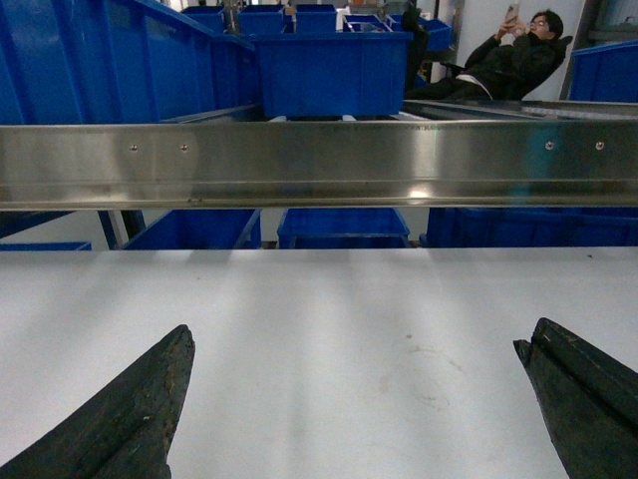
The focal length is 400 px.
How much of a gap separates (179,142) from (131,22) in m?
0.187

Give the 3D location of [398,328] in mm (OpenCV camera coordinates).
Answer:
(72, 82, 423)

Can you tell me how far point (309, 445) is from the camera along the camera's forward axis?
1.011ft

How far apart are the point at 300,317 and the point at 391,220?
1097 millimetres

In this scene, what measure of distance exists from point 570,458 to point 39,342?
47.7 cm

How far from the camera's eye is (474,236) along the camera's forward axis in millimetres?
843

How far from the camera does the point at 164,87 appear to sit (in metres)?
0.604

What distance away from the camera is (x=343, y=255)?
21.59 inches

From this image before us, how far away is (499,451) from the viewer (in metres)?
0.302

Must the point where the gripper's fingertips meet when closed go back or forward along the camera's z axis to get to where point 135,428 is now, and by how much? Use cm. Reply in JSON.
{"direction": "back", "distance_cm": 2.6}

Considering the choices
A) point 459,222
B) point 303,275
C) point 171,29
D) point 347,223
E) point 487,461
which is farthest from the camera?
point 347,223

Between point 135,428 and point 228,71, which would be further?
point 228,71

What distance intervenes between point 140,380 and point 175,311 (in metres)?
0.398

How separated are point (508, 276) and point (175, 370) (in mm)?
491

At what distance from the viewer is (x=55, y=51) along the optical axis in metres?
0.426

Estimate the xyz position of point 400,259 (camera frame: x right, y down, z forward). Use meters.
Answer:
(0.094, 0.013, 0.540)

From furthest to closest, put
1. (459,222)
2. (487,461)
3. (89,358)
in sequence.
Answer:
(459,222), (89,358), (487,461)

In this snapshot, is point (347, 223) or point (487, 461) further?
point (347, 223)

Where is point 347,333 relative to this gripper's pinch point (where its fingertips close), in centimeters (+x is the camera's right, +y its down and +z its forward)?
(1.0, 6.4, 31.7)

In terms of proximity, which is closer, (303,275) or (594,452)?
(594,452)

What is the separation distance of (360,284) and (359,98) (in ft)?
1.883

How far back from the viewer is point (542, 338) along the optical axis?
0.341 feet

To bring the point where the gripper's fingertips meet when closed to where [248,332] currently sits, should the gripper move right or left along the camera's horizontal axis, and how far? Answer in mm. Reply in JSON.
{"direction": "left", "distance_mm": 92}

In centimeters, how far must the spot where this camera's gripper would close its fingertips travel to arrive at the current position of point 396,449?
24.5

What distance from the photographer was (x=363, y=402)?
341 millimetres

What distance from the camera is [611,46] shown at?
1092 millimetres

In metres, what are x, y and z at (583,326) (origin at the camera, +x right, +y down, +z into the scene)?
(0.267, 0.081, 0.425)
